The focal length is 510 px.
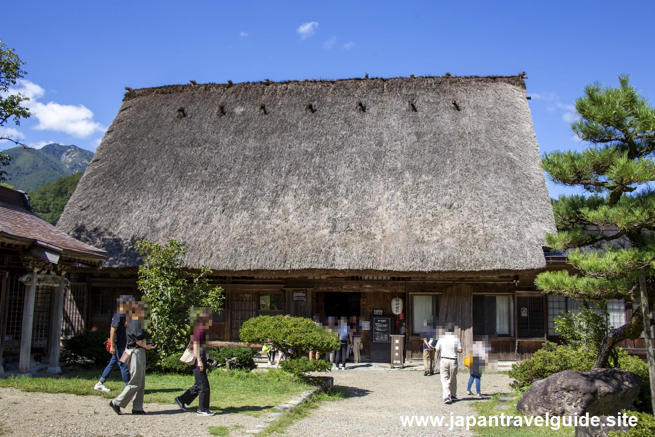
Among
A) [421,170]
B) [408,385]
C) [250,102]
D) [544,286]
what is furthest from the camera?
[250,102]

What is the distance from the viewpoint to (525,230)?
13.5m

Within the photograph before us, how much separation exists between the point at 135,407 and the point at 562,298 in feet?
39.5

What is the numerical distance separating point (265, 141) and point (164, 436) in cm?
1217

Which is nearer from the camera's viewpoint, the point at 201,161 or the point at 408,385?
the point at 408,385

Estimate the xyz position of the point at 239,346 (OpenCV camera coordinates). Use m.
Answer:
(-2.30, 3.34, 13.49)

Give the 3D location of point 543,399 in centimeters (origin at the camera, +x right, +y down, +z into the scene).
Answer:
(340, 284, 808)

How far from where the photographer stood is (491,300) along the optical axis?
47.8ft

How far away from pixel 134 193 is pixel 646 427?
14.5 meters

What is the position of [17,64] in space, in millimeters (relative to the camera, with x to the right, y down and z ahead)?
(-8580, -4258, 14219)

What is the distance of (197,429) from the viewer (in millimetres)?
6832

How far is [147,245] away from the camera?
12.1 m

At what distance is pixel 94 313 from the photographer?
52.7 feet

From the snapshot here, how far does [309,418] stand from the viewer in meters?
8.05

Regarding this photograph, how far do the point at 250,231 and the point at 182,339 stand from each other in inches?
147

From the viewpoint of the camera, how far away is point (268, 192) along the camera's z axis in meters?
15.7

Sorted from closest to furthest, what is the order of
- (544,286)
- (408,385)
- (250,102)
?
(544,286) < (408,385) < (250,102)

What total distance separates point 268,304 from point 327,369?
18.0 feet

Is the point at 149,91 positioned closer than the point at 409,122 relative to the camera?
No

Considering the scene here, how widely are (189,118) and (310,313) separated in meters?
8.72

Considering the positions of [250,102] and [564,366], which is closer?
[564,366]

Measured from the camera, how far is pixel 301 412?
8320 millimetres

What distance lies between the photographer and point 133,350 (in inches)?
293
